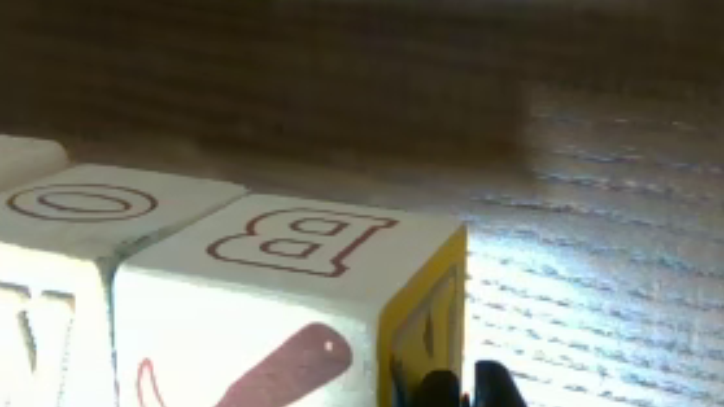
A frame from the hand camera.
What distance separates the point at <97, 16> from the camera? Round it. Write numbers in words.
=> Sixteen centimetres
Tell me: the point at <154, 219> or the point at <714, 226>, which is nearer the camera?
=> The point at <154, 219>
I want to know how far the point at <624, 128> is from the camera. Round it. Write numbers in words.
=> Thirteen centimetres
What's the camera's distance to the point at <268, 50>? Round it. Write numbers in words.
=> Fifteen centimetres
Is the separation between the point at <229, 206> and the camera under 9 centimetres?
=> No
